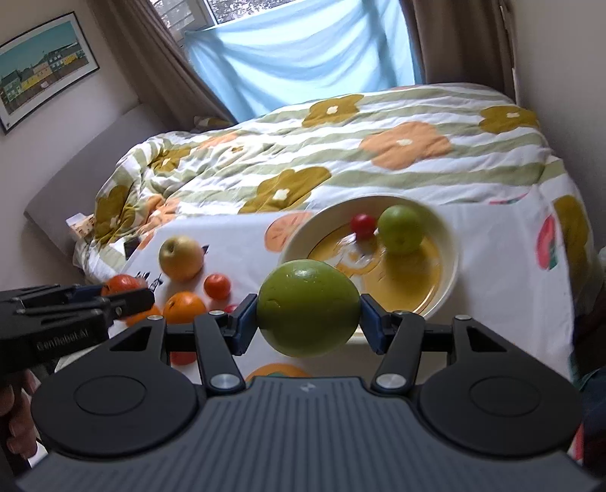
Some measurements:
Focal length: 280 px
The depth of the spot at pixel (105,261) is 92.2 cm.
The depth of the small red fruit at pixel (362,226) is 33.9 cm.
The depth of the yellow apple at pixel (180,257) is 38.7 cm.
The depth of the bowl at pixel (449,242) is 27.2 cm.
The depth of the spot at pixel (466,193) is 57.1 cm.
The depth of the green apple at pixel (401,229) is 28.6 cm.
